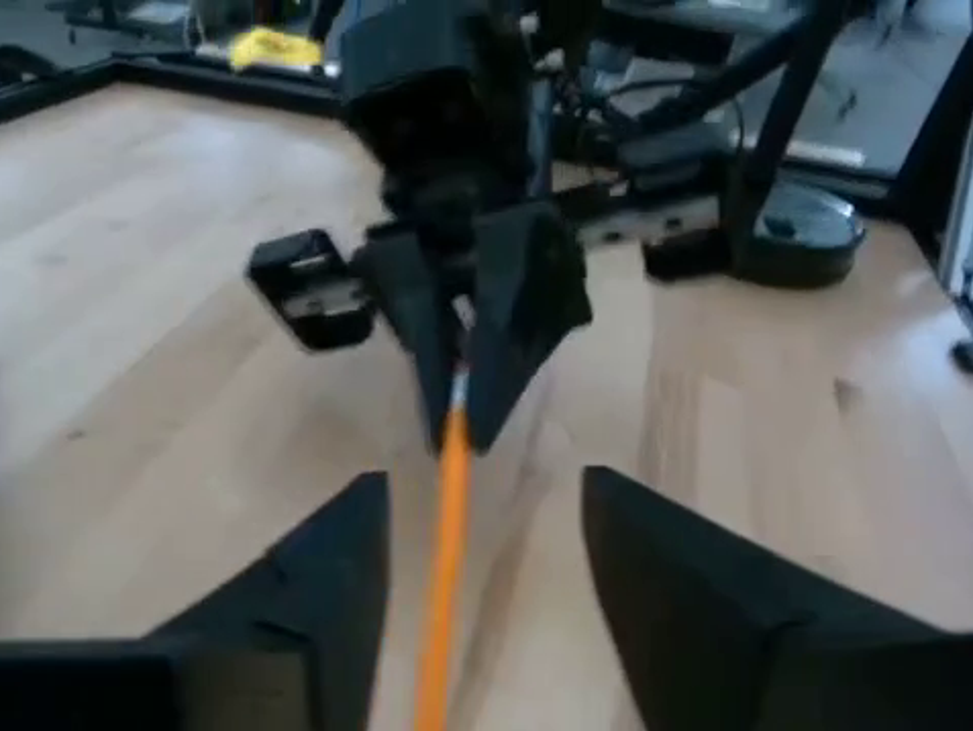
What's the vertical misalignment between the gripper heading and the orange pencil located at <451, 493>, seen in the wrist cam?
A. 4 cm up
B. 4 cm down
B
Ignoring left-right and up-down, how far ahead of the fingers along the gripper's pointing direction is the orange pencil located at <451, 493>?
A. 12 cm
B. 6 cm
B
